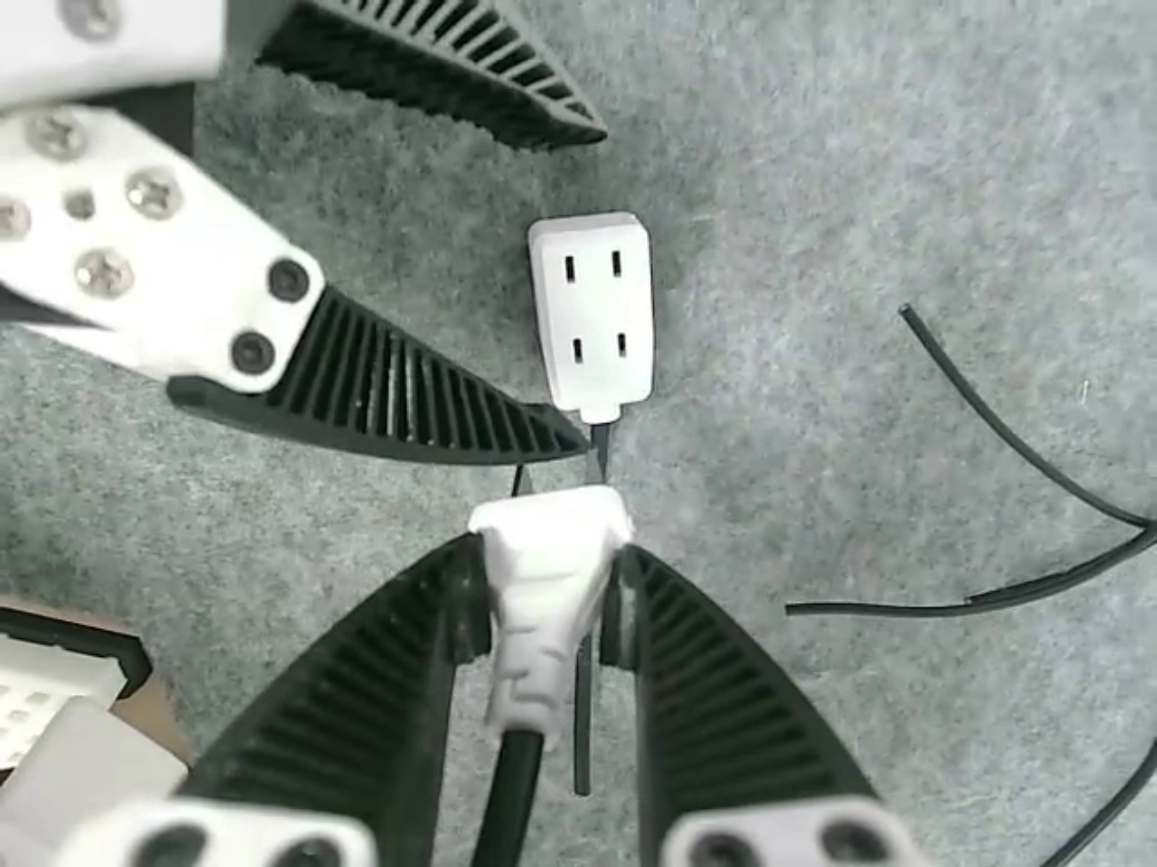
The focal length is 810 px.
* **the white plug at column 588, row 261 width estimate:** 2.9 centimetres
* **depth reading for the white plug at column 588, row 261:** 20.4 centimetres
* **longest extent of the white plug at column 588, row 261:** 5.7 centimetres
